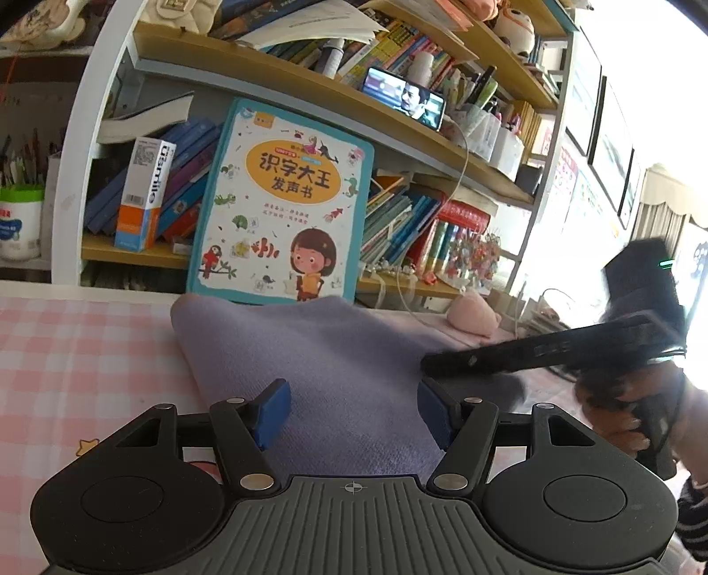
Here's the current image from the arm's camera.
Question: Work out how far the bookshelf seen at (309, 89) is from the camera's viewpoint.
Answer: 40.9 cm

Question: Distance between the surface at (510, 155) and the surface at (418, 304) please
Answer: 38.9 cm

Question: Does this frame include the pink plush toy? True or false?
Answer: true

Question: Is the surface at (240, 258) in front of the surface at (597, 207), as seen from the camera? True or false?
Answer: true

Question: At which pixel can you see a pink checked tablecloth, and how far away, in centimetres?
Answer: (79, 354), 20.5 cm

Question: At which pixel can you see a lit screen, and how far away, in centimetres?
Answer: (405, 97), 47.5 cm

